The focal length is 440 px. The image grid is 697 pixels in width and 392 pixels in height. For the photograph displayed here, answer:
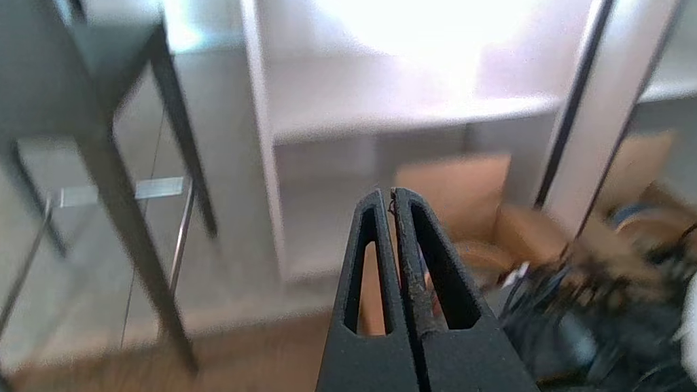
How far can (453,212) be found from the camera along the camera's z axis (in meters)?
0.778

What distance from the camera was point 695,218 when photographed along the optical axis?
683 mm

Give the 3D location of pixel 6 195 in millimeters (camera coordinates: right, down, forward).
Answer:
(-975, -1, 1260)

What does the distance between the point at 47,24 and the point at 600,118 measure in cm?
66.2

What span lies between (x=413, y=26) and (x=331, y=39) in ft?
0.541

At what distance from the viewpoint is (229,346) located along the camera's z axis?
83.1 cm

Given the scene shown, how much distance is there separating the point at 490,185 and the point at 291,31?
18.85 inches

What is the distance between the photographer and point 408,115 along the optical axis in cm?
68.1

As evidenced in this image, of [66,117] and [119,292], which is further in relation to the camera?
[119,292]

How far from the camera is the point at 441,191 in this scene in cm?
74.7

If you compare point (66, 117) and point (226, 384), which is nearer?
point (66, 117)

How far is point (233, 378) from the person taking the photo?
782mm

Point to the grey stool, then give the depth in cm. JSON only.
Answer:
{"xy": [24, 70], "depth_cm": 46.6}

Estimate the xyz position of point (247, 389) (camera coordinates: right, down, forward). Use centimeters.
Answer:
(-18.0, 34.6, 76.6)

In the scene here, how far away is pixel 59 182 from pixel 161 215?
39.9cm

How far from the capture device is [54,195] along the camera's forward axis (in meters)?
1.252

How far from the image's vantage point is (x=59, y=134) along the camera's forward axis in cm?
50.9

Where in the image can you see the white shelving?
(397, 106)
